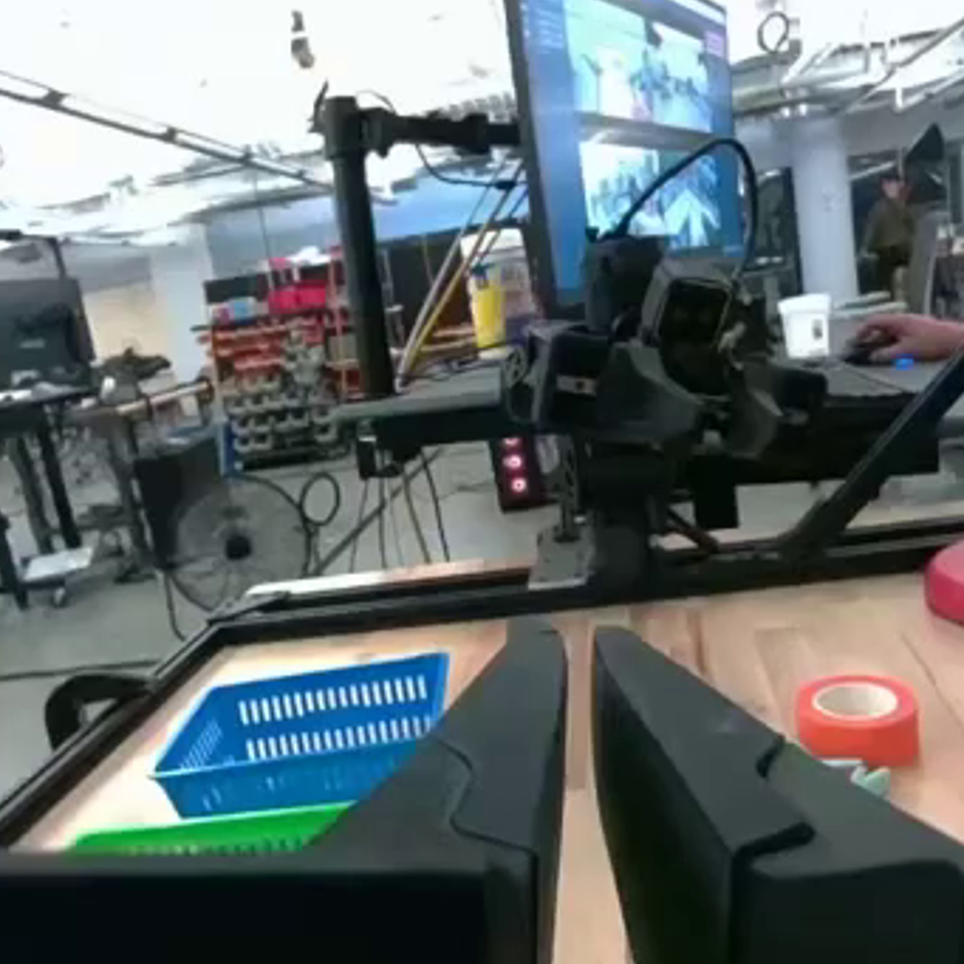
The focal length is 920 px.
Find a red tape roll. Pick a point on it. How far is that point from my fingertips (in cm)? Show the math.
Where the fingertips would meet: at (576, 663), depth ≈ 11.0 cm
Red tape roll: at (857, 708), depth ≈ 50.1 cm
Ahead = object depth − fingertip depth = 50.1 − 11.0 = 39.1 cm
Right of the fingertips ≈ 19.1 cm
Down from the fingertips ≈ 9.3 cm
Total distance = √(ahead² + right² + down²) = √(39.1² + 19.1² + 9.3²) = 44.5 cm
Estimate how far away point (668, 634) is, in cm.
66.4
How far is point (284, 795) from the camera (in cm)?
48.1
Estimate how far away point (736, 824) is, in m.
0.062
